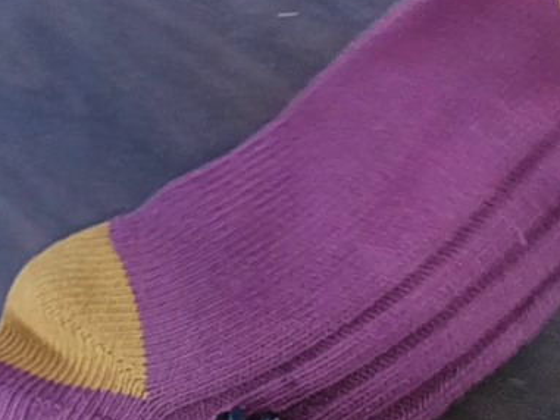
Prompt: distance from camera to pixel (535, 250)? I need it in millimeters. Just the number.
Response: 89

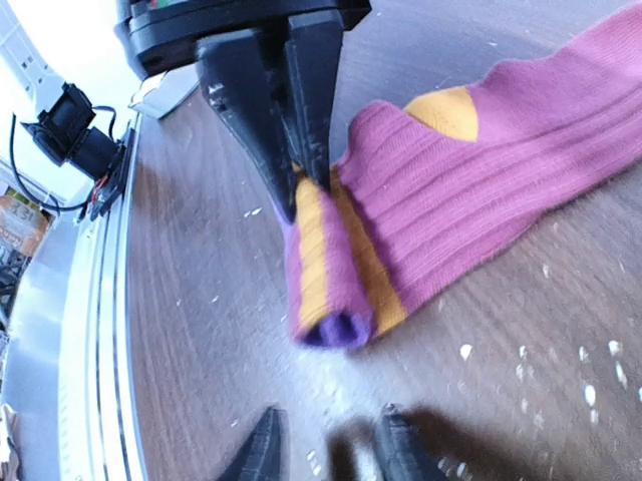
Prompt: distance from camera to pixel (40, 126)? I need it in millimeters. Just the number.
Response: 285

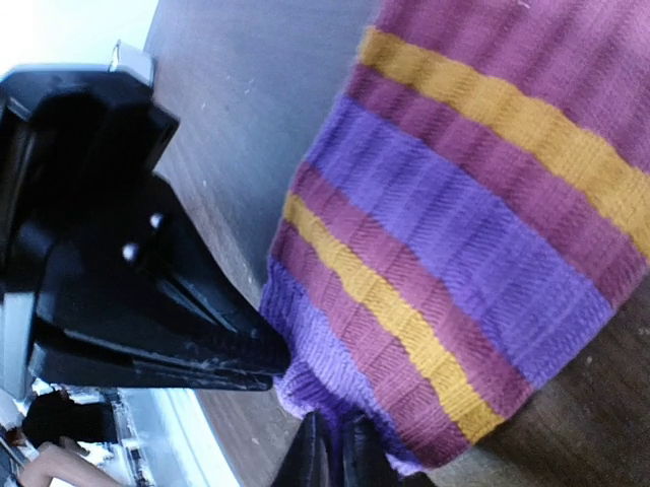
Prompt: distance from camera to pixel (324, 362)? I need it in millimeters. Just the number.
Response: 94

